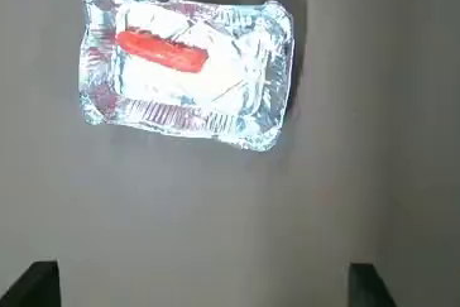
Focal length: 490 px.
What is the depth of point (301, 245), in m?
0.604
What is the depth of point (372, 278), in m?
0.127
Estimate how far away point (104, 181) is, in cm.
60.5
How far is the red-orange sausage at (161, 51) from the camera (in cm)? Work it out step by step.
Physical size ≈ 10.0 cm
Endpoints: (116, 38), (203, 63)
Size in the image = √((203 − 116)² + (63 − 38)²) = 91 px
Depth = focal length × physical size / size in the image = 490 × 10.0 / 91 = 53.8 cm
